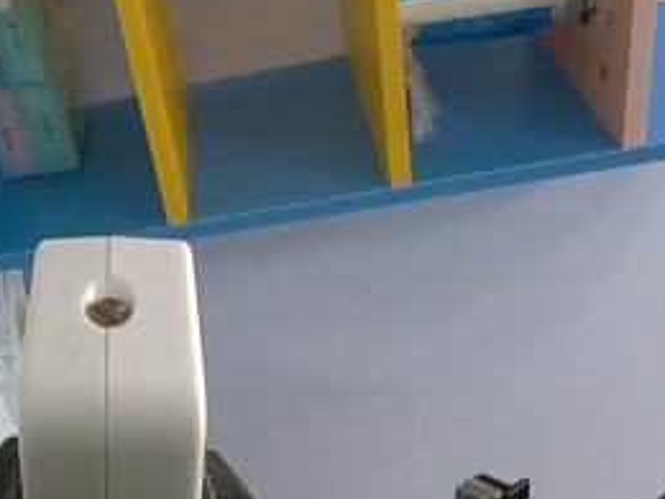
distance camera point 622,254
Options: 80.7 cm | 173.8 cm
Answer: 80.7 cm
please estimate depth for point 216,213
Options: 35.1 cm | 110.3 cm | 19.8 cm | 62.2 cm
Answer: 62.2 cm
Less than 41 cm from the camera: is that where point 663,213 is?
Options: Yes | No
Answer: No
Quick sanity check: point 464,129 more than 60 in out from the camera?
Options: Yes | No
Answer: No
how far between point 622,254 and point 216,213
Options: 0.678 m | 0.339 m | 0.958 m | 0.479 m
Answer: 0.339 m
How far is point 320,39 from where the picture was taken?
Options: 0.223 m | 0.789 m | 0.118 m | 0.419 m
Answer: 0.789 m
